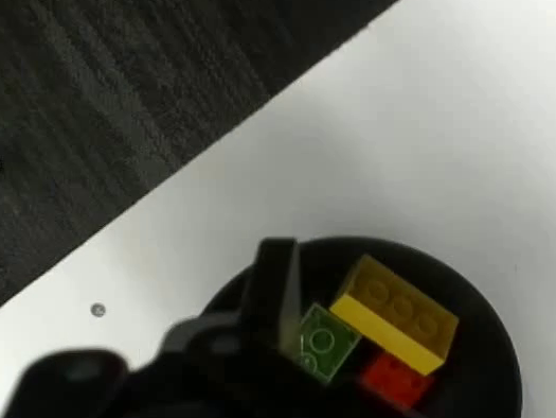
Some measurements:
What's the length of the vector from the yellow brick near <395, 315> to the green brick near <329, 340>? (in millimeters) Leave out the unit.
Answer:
50
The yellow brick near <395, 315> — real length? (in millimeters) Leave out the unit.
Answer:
63
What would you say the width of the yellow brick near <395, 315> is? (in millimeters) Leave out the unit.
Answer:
34
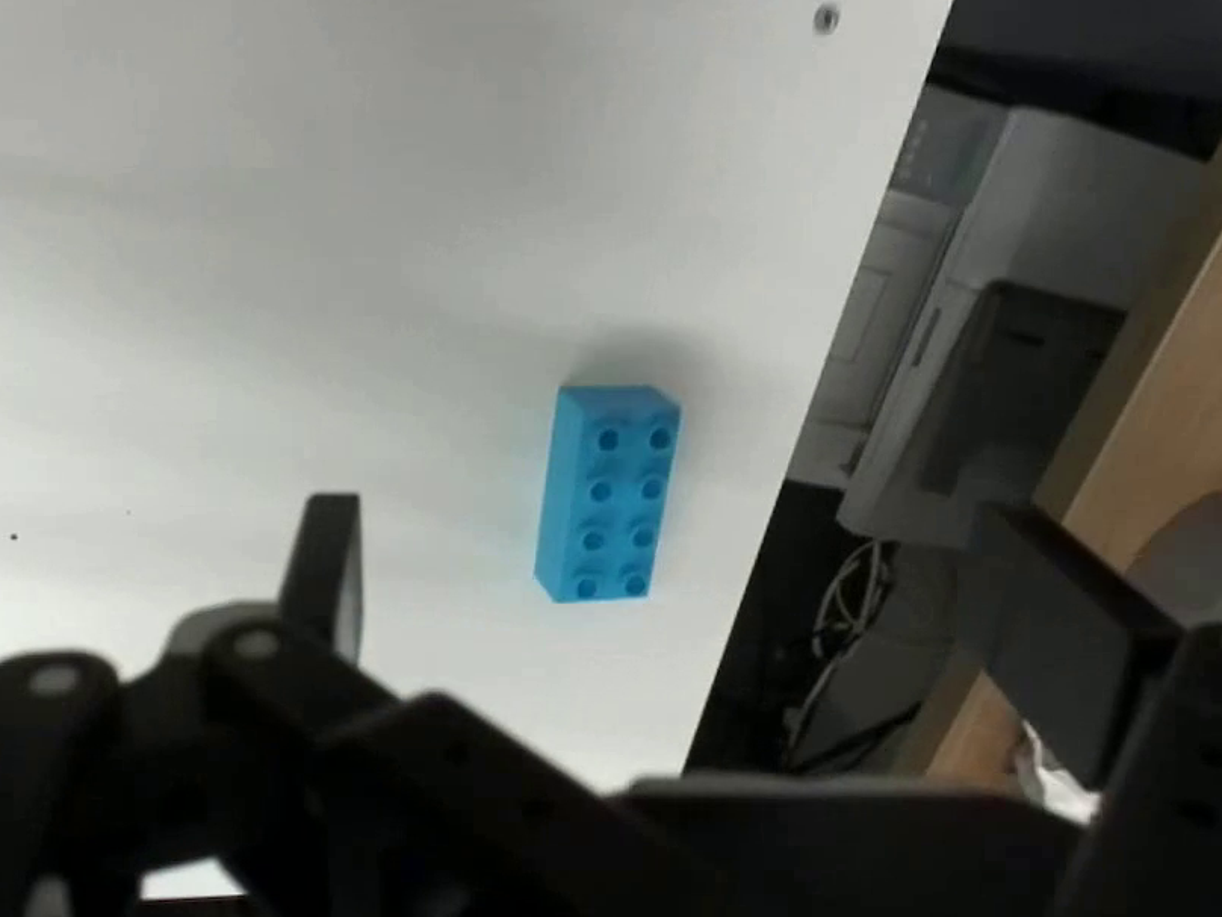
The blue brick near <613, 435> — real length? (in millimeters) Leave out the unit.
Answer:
64
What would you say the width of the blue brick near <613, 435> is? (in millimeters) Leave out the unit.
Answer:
35
